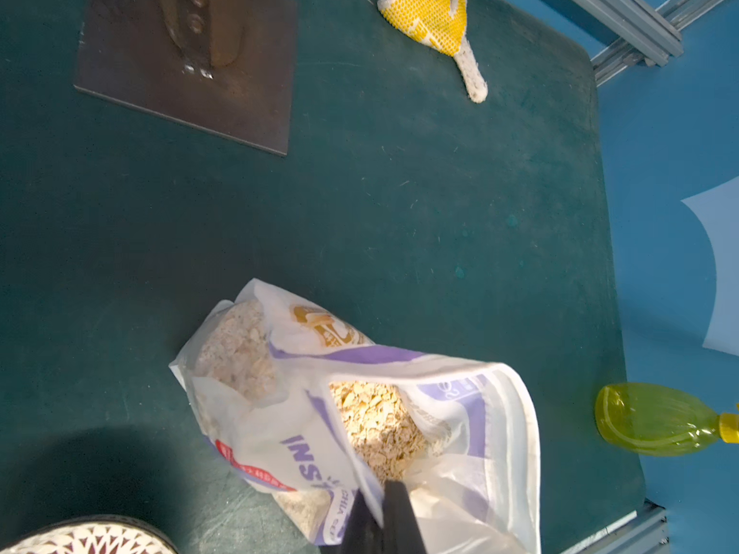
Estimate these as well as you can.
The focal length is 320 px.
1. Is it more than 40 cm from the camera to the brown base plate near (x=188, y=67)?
no
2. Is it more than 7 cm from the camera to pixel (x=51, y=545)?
yes
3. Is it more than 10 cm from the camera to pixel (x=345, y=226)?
yes
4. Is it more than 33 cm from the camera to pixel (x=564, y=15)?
yes
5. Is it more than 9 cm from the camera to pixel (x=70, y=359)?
yes
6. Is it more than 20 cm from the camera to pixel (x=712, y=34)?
yes
